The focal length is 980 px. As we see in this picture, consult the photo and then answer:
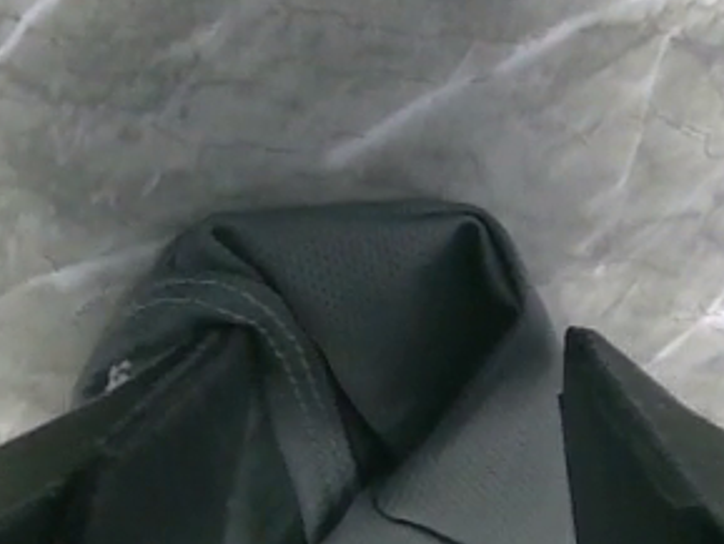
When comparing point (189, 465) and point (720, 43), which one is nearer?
point (189, 465)

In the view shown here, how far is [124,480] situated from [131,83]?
2.38 inches

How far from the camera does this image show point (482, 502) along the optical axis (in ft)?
0.608

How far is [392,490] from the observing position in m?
0.179

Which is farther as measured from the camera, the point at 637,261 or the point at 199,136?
the point at 637,261

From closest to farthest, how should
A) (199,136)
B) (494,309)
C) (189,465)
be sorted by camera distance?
(189,465) → (199,136) → (494,309)

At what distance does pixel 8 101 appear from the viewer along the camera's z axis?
0.131 m

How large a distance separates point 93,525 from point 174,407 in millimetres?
26

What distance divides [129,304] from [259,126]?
3.5 cm

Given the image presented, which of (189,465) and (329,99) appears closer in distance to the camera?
(189,465)

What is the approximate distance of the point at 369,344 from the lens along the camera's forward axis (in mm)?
163

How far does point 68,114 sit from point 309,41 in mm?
34

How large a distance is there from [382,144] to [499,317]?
0.039 metres

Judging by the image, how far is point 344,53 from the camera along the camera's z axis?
13.8cm

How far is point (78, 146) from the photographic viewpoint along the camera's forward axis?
13.7cm

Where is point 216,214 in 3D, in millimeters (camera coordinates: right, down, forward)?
(-21, -9, 148)

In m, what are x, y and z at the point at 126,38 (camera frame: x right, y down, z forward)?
(-0.031, -0.031, 0.130)

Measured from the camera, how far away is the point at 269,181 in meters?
0.146

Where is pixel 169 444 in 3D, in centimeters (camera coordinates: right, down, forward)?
(-2.0, 1.8, 10.6)

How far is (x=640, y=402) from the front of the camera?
0.356ft

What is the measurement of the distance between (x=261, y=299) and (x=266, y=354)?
1.1cm

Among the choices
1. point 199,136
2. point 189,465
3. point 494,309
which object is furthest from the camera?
point 494,309

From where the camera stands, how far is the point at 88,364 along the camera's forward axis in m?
0.156
